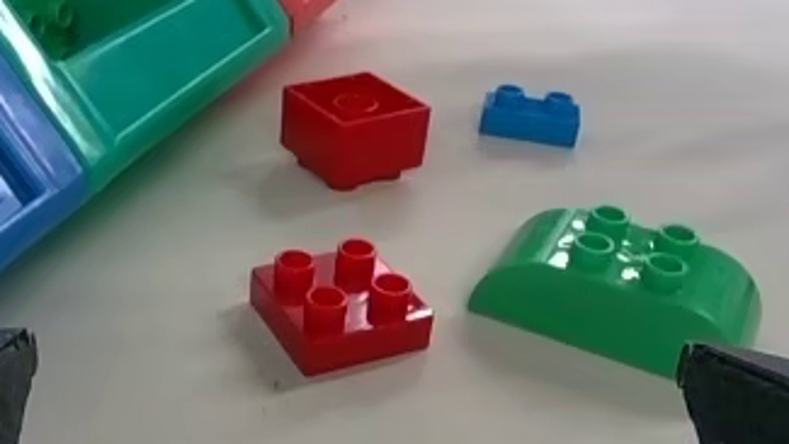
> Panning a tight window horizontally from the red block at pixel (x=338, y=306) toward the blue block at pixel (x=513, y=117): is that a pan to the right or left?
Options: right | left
right
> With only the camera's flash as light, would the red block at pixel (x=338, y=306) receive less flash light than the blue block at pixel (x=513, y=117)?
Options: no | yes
no
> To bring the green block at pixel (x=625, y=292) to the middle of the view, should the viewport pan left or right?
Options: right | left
right
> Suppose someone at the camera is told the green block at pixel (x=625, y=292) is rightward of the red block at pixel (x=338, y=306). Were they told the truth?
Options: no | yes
yes
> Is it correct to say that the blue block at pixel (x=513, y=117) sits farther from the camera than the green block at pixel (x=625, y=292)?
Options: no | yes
yes
